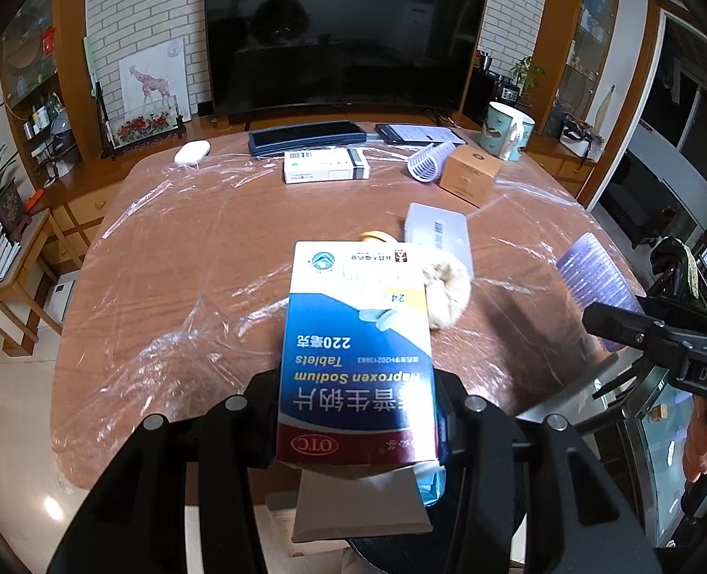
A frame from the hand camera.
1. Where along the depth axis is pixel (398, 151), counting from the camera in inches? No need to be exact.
roughly 14 inches
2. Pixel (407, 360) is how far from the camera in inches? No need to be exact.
roughly 3 inches
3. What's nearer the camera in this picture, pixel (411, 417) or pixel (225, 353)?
pixel (411, 417)
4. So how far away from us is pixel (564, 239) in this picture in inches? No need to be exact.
roughly 11 inches
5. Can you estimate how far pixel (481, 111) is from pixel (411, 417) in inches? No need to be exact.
roughly 70 inches
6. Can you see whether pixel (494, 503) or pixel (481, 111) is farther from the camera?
pixel (481, 111)
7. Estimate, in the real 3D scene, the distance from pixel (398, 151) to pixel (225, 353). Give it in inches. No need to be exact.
roughly 13 inches
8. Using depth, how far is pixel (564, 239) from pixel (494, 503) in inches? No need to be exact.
roughly 14 inches
